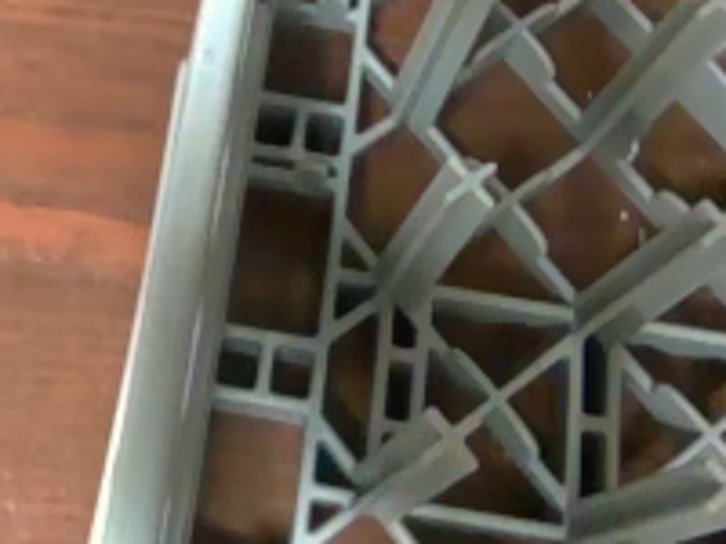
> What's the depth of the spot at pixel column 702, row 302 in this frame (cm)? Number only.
32.6
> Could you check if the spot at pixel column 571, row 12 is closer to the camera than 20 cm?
No
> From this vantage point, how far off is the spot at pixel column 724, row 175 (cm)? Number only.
35.0
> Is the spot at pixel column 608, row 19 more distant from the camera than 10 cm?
Yes
